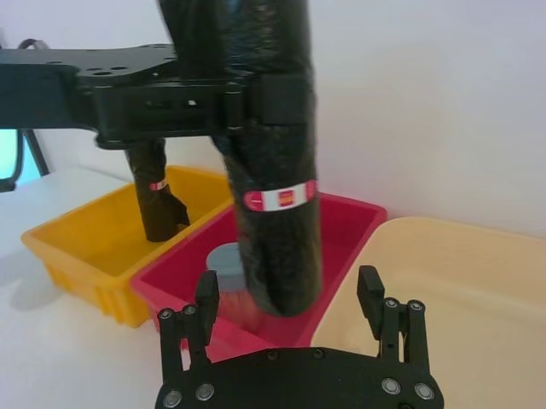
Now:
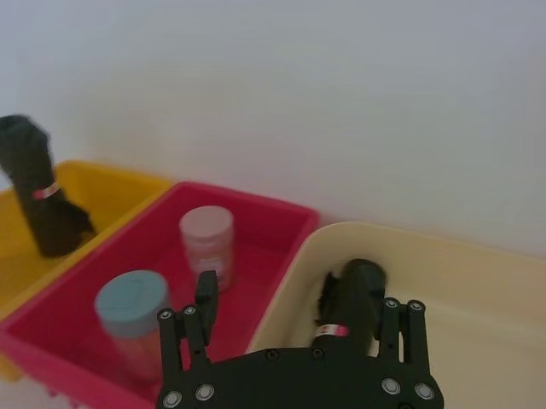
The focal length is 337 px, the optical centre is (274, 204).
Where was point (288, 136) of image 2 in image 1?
[360, 142]
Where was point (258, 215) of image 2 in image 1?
[331, 212]
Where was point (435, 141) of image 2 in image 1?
[498, 142]
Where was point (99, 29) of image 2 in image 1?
hidden
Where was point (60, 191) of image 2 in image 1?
[167, 186]
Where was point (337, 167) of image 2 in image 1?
[404, 168]
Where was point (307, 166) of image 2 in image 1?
[376, 168]
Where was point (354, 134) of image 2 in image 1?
[421, 138]
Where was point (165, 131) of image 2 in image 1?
hidden
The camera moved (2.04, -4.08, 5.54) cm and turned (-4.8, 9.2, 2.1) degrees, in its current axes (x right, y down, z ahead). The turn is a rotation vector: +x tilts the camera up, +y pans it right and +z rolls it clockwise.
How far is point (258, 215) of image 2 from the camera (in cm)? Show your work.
In image 1: (331, 212)
Lens distortion: small
Without the rotation = (331, 212) rotated by (4.8, -9.2, -2.1) degrees = (276, 183)
Disparity in y = 183 − 215 = -32 px
Pixels from centre = 183 − 204 = -21 px
Depth = (focal length × move down − pixels from centre × move ahead) / disparity = (337 × (-4.08) − (-21) × 5.54) / (-32) = (-1374.96 − (-116.34)) / (-32) = -1258.62 / (-32) = 39.3 cm
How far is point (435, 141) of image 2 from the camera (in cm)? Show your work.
In image 1: (498, 142)
Lens distortion: small
Without the rotation = (498, 142) rotated by (4.8, -9.2, -2.1) degrees = (428, 112)
Disparity in y = 112 − 141 = -29 px
Pixels from centre = 112 − 204 = -92 px
Depth = (focal length × move down − pixels from centre × move ahead) / disparity = (337 × (-4.08) − (-92) × 5.54) / (-29) = (-1374.96 − (-509.68)) / (-29) = -865.28 / (-29) = 29.8 cm
